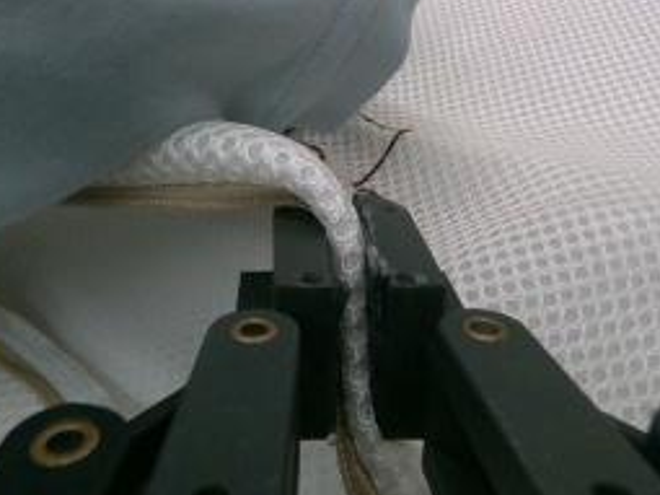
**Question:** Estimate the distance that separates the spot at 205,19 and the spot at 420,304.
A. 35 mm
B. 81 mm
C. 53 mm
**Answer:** C

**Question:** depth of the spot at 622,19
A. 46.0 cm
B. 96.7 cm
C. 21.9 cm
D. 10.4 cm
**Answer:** C

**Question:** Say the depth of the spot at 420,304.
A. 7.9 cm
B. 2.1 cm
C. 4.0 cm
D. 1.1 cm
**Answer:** A

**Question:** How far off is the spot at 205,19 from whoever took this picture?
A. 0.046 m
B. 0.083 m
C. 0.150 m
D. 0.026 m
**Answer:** B

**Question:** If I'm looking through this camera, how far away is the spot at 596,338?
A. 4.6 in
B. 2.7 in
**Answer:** A

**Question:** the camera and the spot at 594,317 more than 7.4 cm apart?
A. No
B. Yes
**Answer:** B

